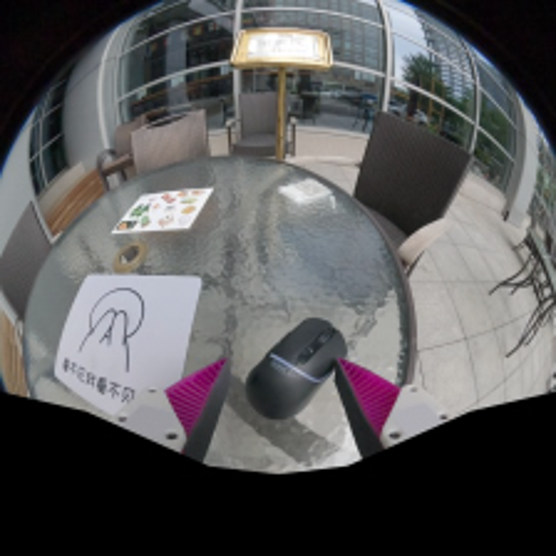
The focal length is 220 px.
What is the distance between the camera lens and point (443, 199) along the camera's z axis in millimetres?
648

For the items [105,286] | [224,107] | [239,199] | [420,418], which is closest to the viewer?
[420,418]

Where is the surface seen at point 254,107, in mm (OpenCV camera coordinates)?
(-253, -1777, 1747)

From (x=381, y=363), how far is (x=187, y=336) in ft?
0.734

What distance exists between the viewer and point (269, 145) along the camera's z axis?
168.9cm

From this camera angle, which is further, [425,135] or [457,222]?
[457,222]

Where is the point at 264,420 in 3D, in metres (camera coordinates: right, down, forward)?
(-0.014, 0.138, 0.176)

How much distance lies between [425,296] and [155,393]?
1485mm

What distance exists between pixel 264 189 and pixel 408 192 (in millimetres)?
728

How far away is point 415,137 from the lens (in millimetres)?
643

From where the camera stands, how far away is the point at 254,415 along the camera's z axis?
179 mm

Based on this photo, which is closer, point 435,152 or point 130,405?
point 130,405

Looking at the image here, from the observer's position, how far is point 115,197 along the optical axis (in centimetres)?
49.0

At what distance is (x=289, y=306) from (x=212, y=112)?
319.0 centimetres

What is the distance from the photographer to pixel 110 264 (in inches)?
12.12

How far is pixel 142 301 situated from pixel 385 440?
308mm

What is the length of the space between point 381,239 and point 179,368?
354 mm

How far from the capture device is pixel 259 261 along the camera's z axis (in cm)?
30.5

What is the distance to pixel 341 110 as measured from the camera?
83.63 inches

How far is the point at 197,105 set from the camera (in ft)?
7.149

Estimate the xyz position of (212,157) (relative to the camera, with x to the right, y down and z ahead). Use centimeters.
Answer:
(-21.2, -38.3, 59.7)

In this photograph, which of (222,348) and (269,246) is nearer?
(222,348)

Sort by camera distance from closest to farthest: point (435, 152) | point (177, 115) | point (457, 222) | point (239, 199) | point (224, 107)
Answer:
point (239, 199) → point (435, 152) → point (177, 115) → point (457, 222) → point (224, 107)
